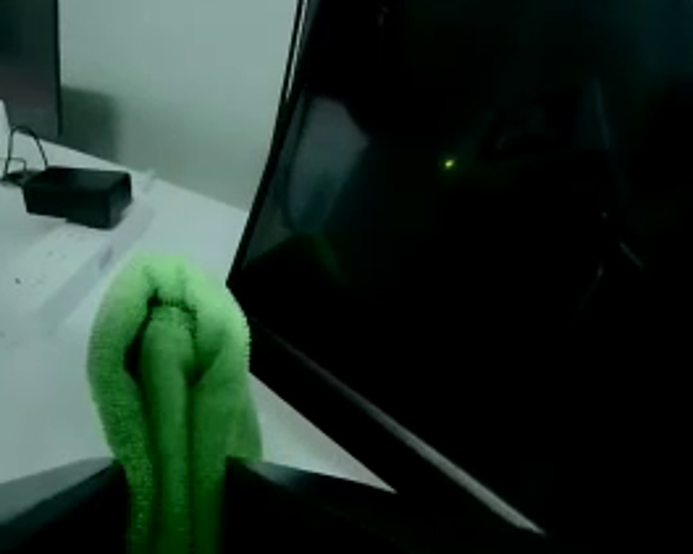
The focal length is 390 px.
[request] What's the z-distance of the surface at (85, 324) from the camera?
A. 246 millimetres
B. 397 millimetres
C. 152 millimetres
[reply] A.
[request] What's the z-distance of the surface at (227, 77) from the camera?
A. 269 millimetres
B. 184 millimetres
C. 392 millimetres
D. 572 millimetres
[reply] D.
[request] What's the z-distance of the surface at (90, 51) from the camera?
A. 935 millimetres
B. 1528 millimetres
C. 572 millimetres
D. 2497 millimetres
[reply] C.
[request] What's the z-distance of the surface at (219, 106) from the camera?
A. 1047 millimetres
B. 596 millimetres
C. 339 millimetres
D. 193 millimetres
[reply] B.
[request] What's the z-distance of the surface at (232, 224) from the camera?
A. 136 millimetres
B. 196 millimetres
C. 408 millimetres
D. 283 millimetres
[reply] C.
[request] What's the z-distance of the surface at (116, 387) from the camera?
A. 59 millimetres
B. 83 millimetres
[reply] B.
